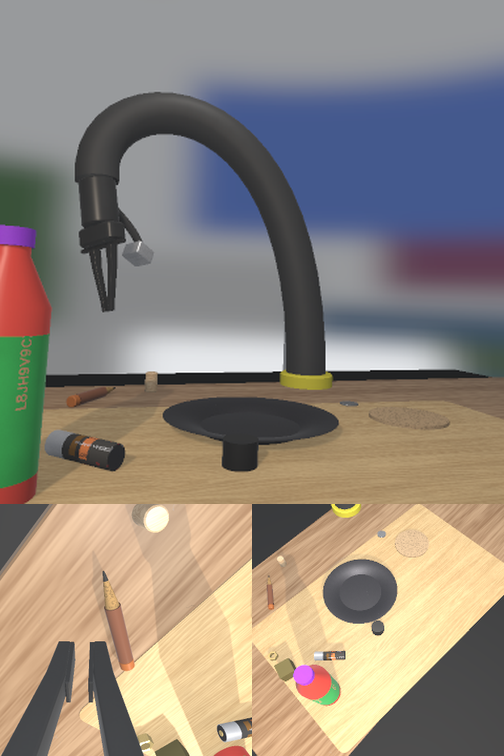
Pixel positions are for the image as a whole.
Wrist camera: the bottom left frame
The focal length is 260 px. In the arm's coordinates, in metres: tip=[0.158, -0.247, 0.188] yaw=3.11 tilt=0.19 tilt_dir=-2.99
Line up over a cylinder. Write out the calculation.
Cylinder: pixel (150, 516)
Going straight down, the gripper lands at: (61, 562)
Gap right in the picture: about 0.058 m
Gap up in the picture: about 0.037 m
Picture right, in the arm's axes = (cos(yaw), sin(yaw)) = (cos(3.11), sin(3.11)) = (-1.000, 0.032)
Picture up, in the arm's axes = (-sin(yaw), cos(yaw)) = (-0.032, -1.000)
Move = gap right * picture right + gap up * picture up = 0.058 * (-1.000, 0.032) + 0.037 * (-0.032, -1.000) = (-0.059, -0.035) m
New position = tip + move = (0.158, -0.247) + (-0.059, -0.035) = (0.099, -0.282) m
Distance to move = sqrt((-0.059)^2 + (-0.035)^2) = 0.069 m
Lined up already (within 0.02 m)? 0.069 >= 0.02, so no
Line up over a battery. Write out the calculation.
Battery: pixel (246, 727)
Going straight down, the gripper lands at: (61, 562)
Gap right in the picture: about 0.216 m
Gap up in the picture: about -0.217 m
Picture right, in the arm's axes = (cos(yaw), sin(yaw)) = (cos(3.11), sin(3.11)) = (-1.000, 0.032)
Picture up, in the arm's axes = (-sin(yaw), cos(yaw)) = (-0.032, -1.000)
Move = gap right * picture right + gap up * picture up = 0.216 * (-1.000, 0.032) + (-0.217) * (-0.032, -1.000) = (-0.209, 0.224) m
New position = tip + move = (0.158, -0.247) + (-0.209, 0.224) = (-0.051, -0.023) m
Distance to move = sqrt((-0.209)^2 + 0.224^2) = 0.306 m
Lined up already (within 0.02 m)? 0.306 >= 0.02, so no
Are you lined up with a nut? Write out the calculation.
Nut: pixel (146, 742)
Going straight down, the gripper lands at: (61, 562)
Gap right in the picture: about 0.088 m
Gap up in the picture: about -0.221 m
Picture right, in the arm's axes = (cos(yaw), sin(yaw)) = (cos(3.11), sin(3.11)) = (-1.000, 0.032)
Picture up, in the arm's axes = (-sin(yaw), cos(yaw)) = (-0.032, -1.000)
Move = gap right * picture right + gap up * picture up = 0.088 * (-1.000, 0.032) + (-0.221) * (-0.032, -1.000) = (-0.081, 0.224) m
New position = tip + move = (0.158, -0.247) + (-0.081, 0.224) = (0.077, -0.023) m
Distance to move = sqrt((-0.081)^2 + 0.224^2) = 0.238 m
Lined up (within 0.02 m)? 0.238 >= 0.02, so no
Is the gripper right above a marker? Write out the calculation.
Marker: pixel (117, 627)
Going straight down, the gripper lands at: (61, 562)
Gap right in the picture: about 0.044 m
Gap up in the picture: about -0.055 m
Picture right, in the arm's axes = (cos(yaw), sin(yaw)) = (cos(3.11), sin(3.11)) = (-1.000, 0.032)
Picture up, in the arm's axes = (-sin(yaw), cos(yaw)) = (-0.032, -1.000)
Move = gap right * picture right + gap up * picture up = 0.044 * (-1.000, 0.032) + (-0.055) * (-0.032, -1.000) = (-0.042, 0.056) m
New position = tip + move = (0.158, -0.247) + (-0.042, 0.056) = (0.116, -0.191) m
Distance to move = sqrt((-0.042)^2 + 0.056^2) = 0.070 m
Lined up (within 0.02 m)? 0.070 >= 0.02, so no
